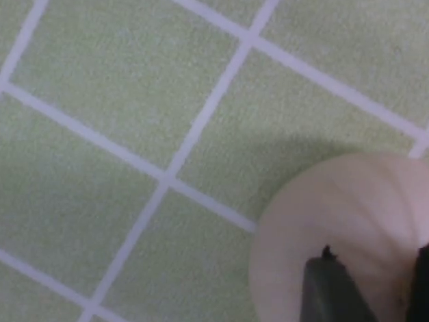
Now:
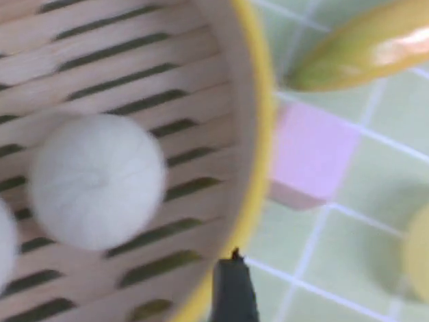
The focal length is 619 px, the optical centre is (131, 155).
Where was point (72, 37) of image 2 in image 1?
out of view
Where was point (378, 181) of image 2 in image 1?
out of view
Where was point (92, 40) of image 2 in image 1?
out of view
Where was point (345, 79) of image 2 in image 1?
out of view
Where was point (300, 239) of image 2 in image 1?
out of view
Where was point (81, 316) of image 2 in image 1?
out of view
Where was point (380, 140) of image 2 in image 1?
out of view
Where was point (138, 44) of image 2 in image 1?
out of view
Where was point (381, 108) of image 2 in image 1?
out of view
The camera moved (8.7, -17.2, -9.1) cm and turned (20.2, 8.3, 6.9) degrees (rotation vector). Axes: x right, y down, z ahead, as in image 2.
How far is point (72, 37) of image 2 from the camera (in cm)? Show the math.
Match in image 1: out of view, so can't triangulate
Depth by eye ≈ 26.2 cm
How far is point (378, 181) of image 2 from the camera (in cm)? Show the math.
Match in image 1: out of view, so can't triangulate
Depth by eye ≈ 28.8 cm
